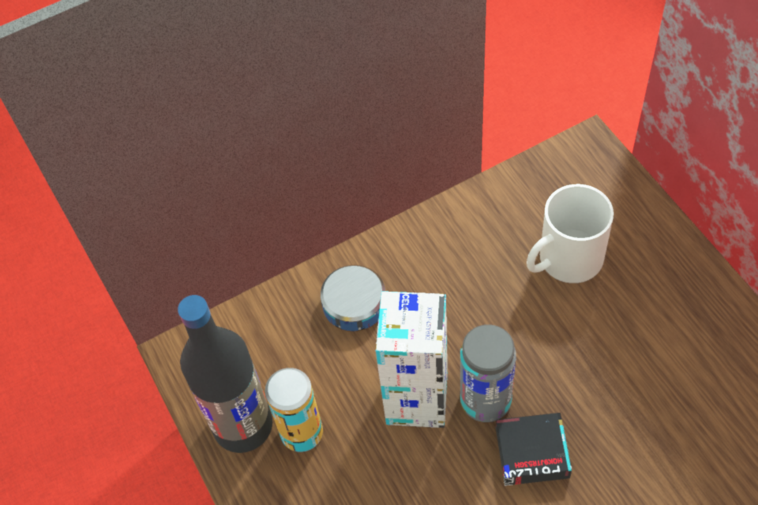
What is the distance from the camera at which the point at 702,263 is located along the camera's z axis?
56.74 inches

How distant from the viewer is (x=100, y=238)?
1.73m

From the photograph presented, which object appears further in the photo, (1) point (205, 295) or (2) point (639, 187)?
(1) point (205, 295)

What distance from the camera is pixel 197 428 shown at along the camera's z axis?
1362 mm

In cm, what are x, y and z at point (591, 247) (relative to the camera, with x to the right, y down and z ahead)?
(26.8, -0.6, 136.7)

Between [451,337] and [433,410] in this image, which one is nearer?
[433,410]

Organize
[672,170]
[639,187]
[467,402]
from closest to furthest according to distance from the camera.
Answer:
[467,402] < [639,187] < [672,170]

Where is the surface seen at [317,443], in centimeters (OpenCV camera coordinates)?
(-7.5, 23.5, 133.6)

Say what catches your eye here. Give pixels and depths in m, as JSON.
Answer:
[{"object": "box", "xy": [413, 358], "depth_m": 1.183}, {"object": "can", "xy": [352, 297], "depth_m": 1.406}]

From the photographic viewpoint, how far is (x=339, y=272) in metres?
1.43

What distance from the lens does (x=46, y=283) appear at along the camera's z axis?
8.524 feet

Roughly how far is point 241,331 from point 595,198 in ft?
1.62

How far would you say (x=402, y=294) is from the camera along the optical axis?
47.61 inches

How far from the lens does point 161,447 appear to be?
2.36 meters

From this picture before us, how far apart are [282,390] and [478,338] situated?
0.758ft

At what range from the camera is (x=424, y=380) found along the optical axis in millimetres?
1229

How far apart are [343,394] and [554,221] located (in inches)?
14.32

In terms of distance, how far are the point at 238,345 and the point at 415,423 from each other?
0.27 meters
